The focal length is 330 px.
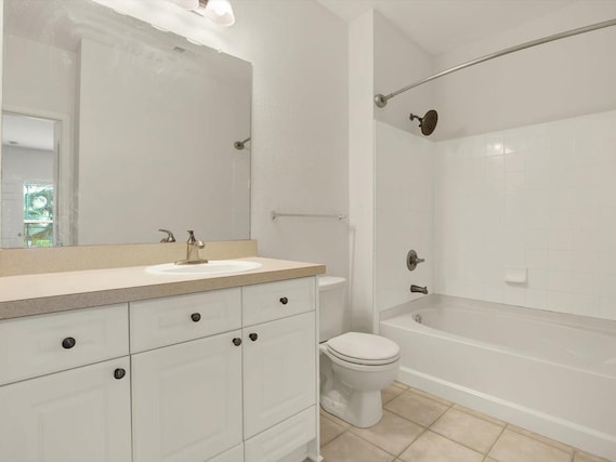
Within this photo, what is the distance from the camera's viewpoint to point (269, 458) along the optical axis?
4.21 ft

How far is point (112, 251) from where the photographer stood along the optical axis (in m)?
1.39

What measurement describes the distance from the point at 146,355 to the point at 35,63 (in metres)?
1.16

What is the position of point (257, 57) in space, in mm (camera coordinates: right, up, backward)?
(-291, 999, -1898)

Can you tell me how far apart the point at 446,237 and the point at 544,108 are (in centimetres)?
119

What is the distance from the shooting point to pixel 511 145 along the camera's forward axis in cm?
248

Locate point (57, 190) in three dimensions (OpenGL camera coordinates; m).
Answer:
(-0.97, 0.16, -1.30)

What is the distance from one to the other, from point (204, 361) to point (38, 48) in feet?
4.30

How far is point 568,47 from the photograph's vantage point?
7.52 feet

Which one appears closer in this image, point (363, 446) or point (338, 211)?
point (363, 446)

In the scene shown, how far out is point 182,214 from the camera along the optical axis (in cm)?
161

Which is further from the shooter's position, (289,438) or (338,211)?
(338,211)

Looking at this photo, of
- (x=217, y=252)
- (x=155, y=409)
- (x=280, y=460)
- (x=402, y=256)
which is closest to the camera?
(x=155, y=409)

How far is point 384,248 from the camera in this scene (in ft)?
7.83

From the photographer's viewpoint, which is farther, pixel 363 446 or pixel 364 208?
pixel 364 208

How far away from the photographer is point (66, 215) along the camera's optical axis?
132 centimetres

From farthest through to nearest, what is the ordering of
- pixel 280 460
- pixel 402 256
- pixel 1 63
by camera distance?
pixel 402 256
pixel 280 460
pixel 1 63

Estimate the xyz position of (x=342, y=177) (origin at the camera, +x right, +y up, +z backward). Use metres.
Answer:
(0.26, 0.39, -2.42)

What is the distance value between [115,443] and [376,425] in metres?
1.31

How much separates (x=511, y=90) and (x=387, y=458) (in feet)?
8.85

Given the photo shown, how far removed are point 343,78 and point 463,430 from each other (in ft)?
7.72

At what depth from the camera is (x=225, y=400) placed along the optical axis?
115 cm

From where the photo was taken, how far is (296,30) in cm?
210
